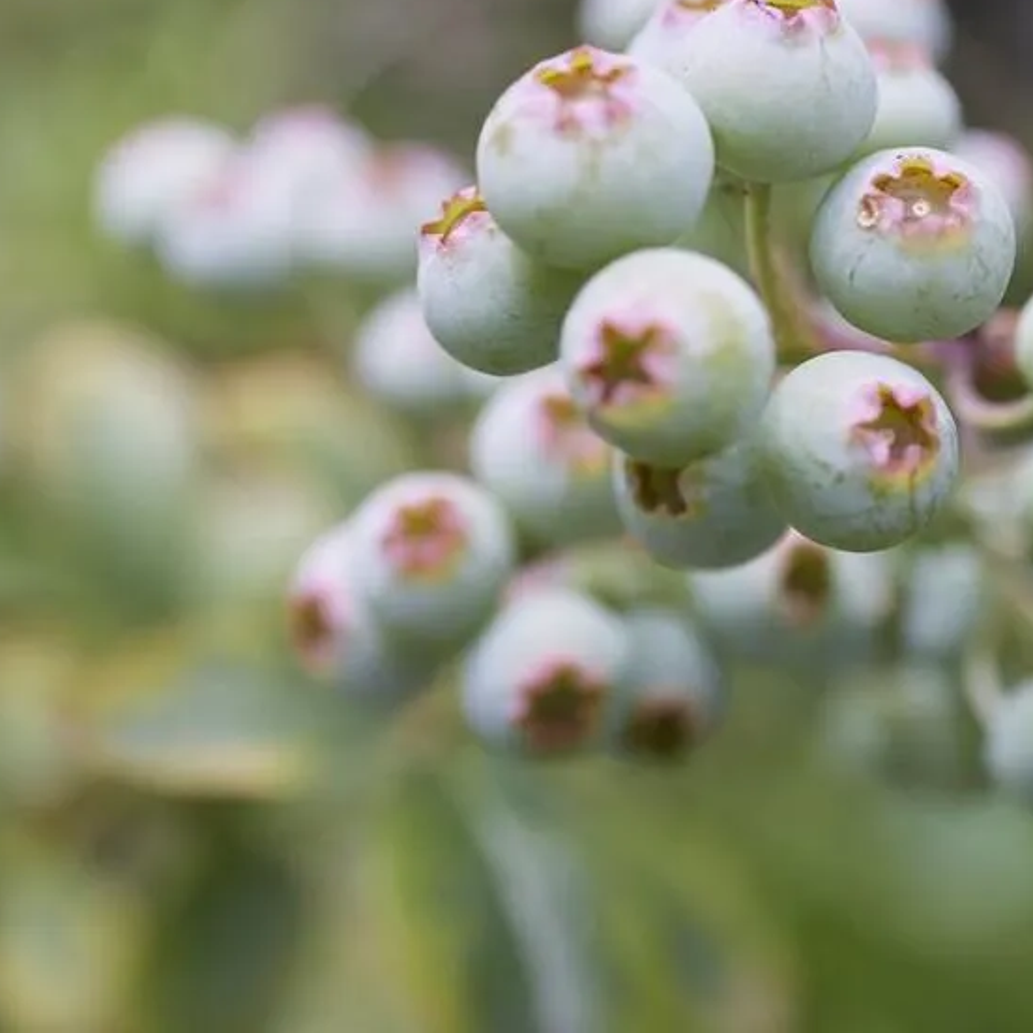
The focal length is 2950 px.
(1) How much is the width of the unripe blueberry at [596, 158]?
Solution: 11 mm.
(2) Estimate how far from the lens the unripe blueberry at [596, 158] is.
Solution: 135 mm.
